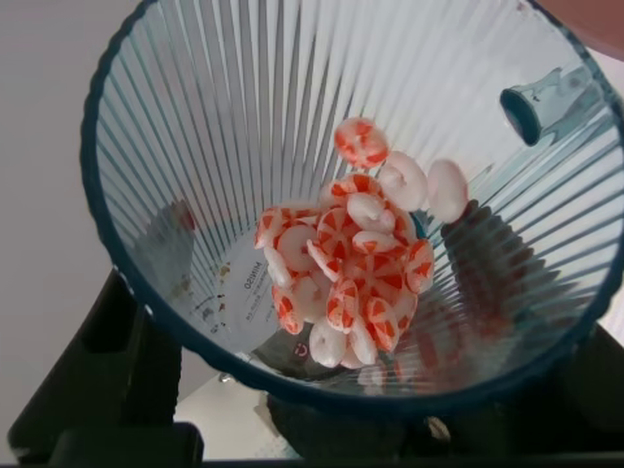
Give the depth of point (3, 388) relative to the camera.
15.8 in.
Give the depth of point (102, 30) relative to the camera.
14.5 in.
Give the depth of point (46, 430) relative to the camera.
2.4 in.
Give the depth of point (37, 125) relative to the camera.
14.4 in.
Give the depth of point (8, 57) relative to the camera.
13.7 in.
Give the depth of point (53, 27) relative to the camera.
14.1 in.
